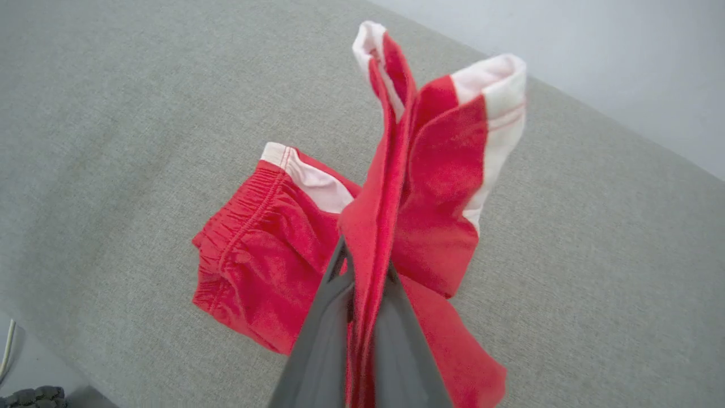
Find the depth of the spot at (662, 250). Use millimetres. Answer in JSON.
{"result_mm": 253}
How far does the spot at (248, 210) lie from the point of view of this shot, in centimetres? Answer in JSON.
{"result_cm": 17.4}
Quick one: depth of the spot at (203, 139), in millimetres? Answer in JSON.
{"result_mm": 232}
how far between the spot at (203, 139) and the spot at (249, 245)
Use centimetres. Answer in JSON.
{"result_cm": 12.3}
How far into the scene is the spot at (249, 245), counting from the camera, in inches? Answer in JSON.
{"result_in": 6.4}
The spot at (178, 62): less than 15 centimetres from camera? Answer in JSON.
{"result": false}
